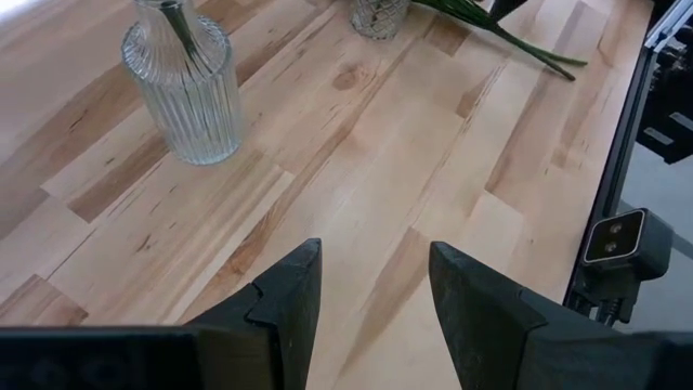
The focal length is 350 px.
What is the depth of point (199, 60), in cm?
19.1
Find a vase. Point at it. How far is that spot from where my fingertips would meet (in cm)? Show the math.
Where the fingertips would meet: pixel (381, 259), depth ≈ 11.0 cm
Vase: pixel (177, 47), depth ≈ 18.2 cm
Forward = object depth - fingertip depth = 18.2 - 11.0 = 7.2 cm
Right of the fingertips ≈ -10.0 cm
Down from the fingertips ≈ -9.8 cm
Total distance = sqrt(forward^2 + right^2 + down^2) = sqrt(7.2^2 + (-10.0)^2 + (-9.8)^2) = 15.7 cm
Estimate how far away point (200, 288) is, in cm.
22.7
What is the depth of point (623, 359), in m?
0.041
